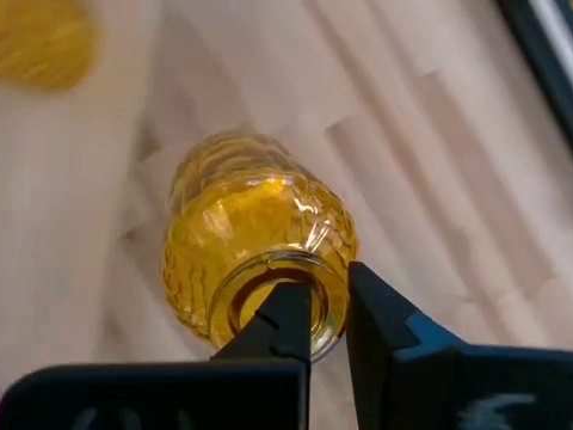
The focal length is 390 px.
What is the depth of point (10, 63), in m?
0.212
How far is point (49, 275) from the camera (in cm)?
22.7
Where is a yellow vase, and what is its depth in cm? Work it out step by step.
Position in the image: (262, 233)
Opposite edges: (169, 232), (353, 258)
Size in pixels = √((353 - 169)² + (258 - 232)²) = 186 px
Physical size ≈ 5.3 cm
Depth = focal length · physical size / size in pixels = 390 · 5.3 / 186 = 11.1 cm
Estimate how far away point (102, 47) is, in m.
0.212
